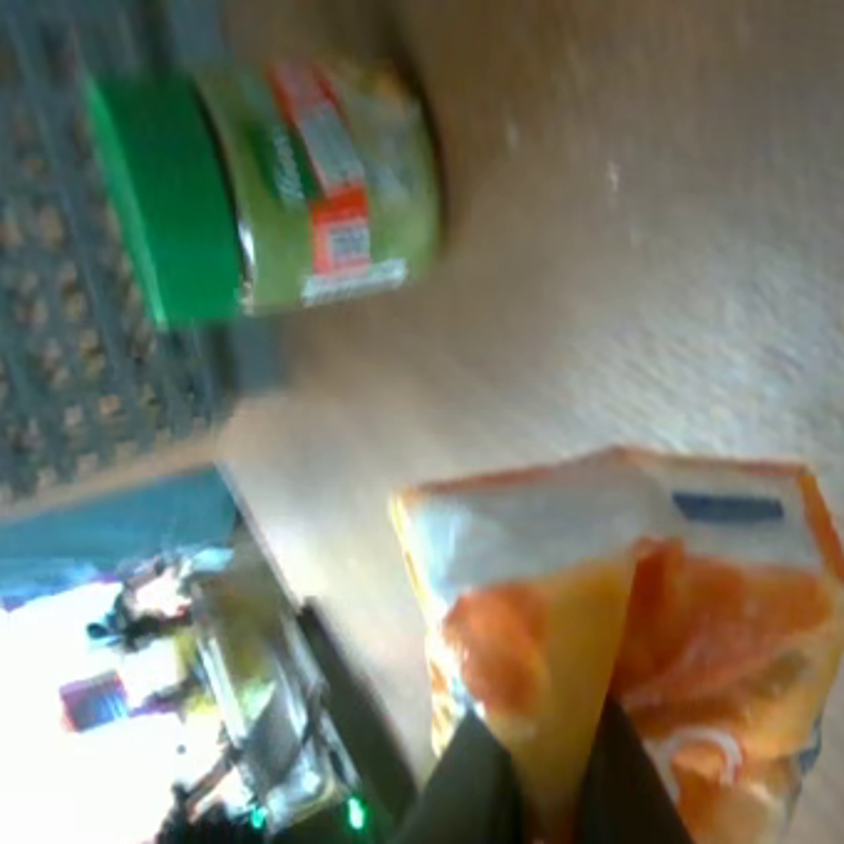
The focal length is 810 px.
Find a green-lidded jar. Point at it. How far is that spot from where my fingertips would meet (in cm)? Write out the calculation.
Where the fingertips would meet: at (542, 739), depth ~ 9.5 cm
Green-lidded jar: at (266, 162), depth ~ 20.8 cm
Forward = object depth - fingertip depth = 20.8 - 9.5 = 11.3 cm
Right of the fingertips ~ -7.1 cm
Down from the fingertips ~ -10.8 cm
Total distance = sqrt(forward**2 + right**2 + down**2) = sqrt(11.3**2 + (-7.1)**2 + (-10.8)**2) = 17.2 cm
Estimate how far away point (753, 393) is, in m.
0.155
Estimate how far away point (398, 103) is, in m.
0.227
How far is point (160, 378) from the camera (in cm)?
46.3
